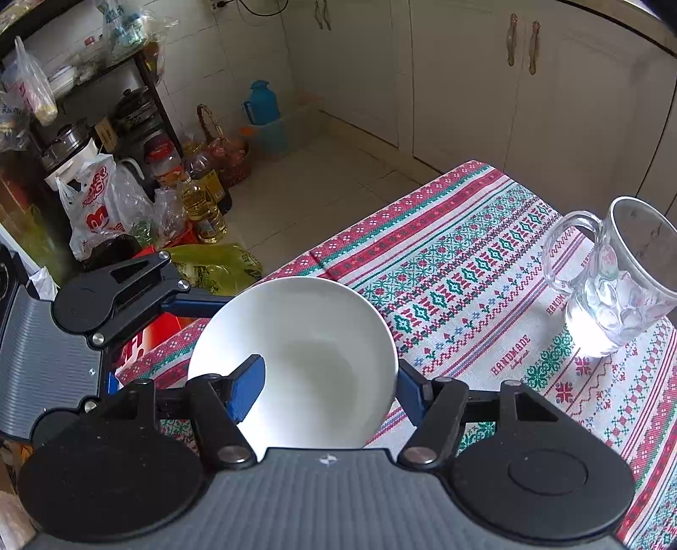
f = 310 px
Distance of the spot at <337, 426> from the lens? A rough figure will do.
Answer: around 15cm
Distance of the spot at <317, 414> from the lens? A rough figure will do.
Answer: around 16cm
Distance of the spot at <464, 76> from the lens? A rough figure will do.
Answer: around 66cm
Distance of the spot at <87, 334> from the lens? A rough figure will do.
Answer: around 14cm
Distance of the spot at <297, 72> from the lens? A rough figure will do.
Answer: around 133cm
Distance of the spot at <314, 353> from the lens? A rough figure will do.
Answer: around 17cm
